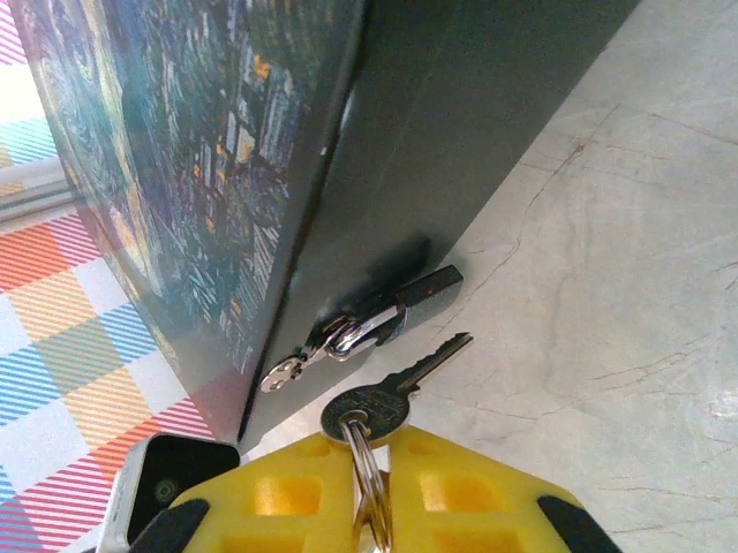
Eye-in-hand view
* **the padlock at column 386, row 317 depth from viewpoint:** 0.148 metres.
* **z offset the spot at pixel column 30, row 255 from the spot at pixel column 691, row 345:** 0.556 metres.
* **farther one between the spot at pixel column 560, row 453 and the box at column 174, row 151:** The spot at pixel column 560, row 453.
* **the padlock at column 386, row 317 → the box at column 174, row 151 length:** 0.080 metres.
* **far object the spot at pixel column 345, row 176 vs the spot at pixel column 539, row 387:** The spot at pixel column 539, row 387.
